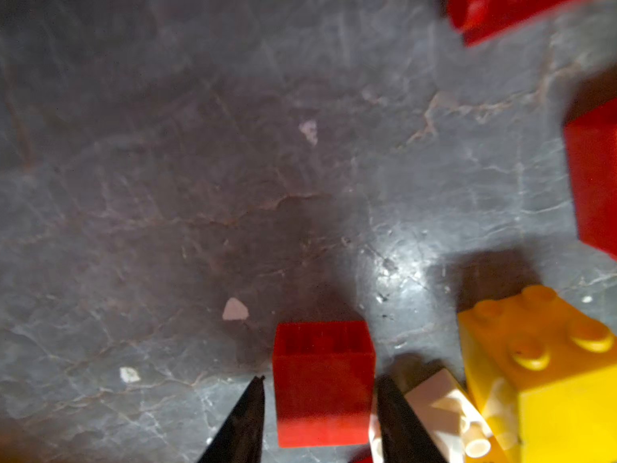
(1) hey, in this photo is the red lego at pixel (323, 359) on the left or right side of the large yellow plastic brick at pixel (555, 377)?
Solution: left
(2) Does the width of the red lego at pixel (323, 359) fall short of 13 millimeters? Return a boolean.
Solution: false
